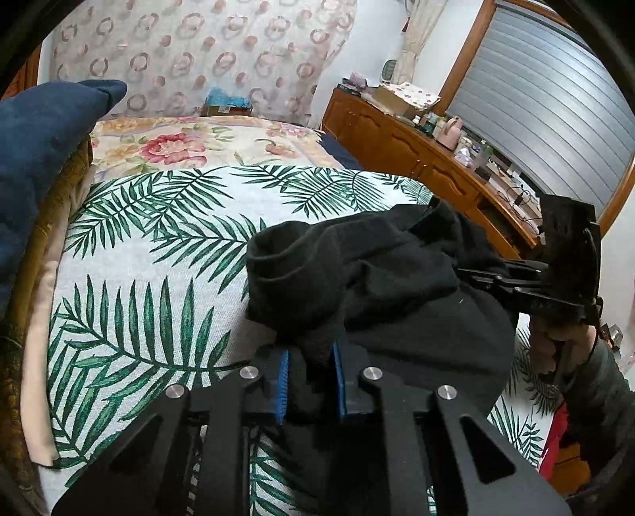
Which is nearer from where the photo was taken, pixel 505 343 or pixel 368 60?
pixel 505 343

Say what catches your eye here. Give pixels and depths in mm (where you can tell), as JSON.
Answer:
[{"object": "floral quilt", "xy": [179, 146], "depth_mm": 784}, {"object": "navy blue cushion", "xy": [44, 130]}, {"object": "brown wooden dresser", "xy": [401, 138], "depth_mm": 1381}]

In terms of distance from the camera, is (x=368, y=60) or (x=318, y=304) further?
(x=368, y=60)

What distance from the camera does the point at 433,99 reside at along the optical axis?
1.396m

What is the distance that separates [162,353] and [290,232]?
99 mm

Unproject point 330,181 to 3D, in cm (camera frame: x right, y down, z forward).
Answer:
(2.5, -11.1, 29.9)

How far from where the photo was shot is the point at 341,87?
67.33 inches

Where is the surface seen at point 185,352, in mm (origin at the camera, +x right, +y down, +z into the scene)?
(-71, 48, 121)

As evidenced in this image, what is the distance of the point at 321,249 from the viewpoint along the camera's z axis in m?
0.111

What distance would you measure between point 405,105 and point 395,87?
30.1 centimetres

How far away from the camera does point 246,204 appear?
0.712ft

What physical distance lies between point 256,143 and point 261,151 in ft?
0.267

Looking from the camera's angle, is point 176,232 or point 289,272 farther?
point 176,232

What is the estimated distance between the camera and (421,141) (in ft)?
4.164

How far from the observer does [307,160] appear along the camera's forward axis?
100.8 cm

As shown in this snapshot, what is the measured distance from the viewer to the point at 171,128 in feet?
2.875

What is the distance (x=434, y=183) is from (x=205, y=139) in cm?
124.1

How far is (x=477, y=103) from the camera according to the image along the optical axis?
3.933 feet
